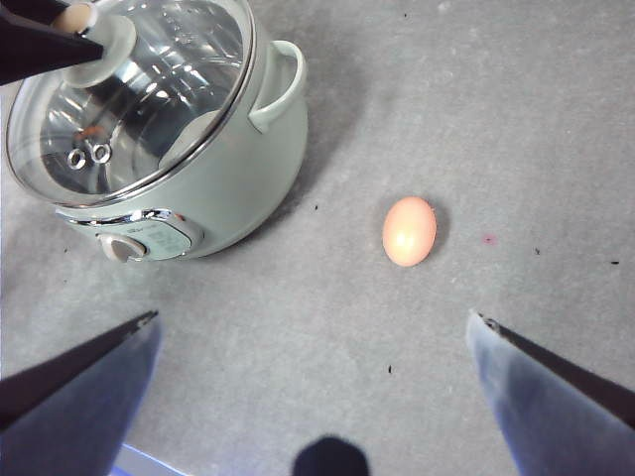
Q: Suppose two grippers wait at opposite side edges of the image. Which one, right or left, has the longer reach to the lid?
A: Right
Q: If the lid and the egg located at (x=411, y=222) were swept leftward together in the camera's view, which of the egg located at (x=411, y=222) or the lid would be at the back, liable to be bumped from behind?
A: The egg
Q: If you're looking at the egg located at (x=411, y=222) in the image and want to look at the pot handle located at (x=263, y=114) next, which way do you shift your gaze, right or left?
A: Left
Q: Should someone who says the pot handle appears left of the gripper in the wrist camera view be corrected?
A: No
